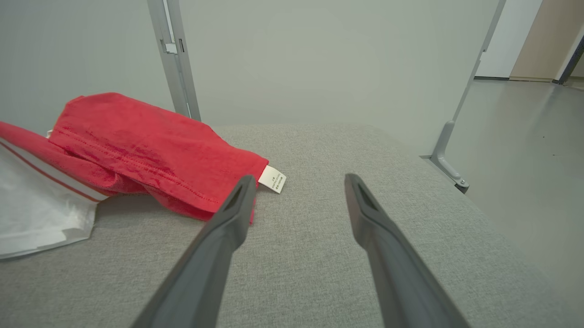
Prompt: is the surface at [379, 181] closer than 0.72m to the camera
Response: Yep

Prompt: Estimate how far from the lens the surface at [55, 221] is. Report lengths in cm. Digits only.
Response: 20.9

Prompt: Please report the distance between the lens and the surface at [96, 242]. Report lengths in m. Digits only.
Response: 0.208

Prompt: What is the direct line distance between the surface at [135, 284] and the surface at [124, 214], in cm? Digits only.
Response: 8.7

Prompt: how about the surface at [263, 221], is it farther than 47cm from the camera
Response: Nope

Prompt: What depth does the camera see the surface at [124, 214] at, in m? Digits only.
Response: 0.236

